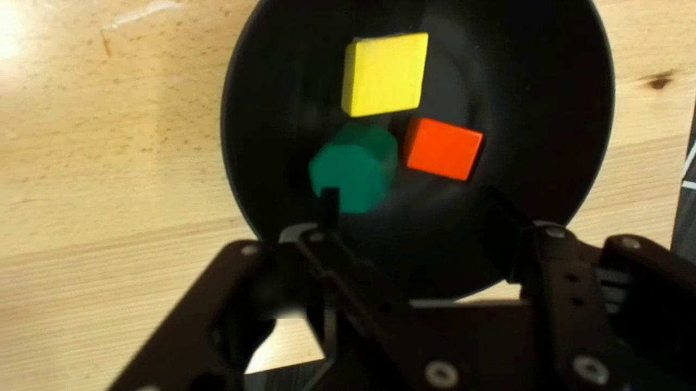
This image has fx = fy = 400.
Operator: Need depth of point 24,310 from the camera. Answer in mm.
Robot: 250 mm
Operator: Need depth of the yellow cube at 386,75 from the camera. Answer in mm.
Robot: 181 mm
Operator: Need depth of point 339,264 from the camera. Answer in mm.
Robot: 101 mm
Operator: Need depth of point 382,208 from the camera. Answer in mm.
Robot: 242 mm
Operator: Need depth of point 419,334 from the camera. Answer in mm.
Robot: 74 mm
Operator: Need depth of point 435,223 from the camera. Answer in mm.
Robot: 241 mm
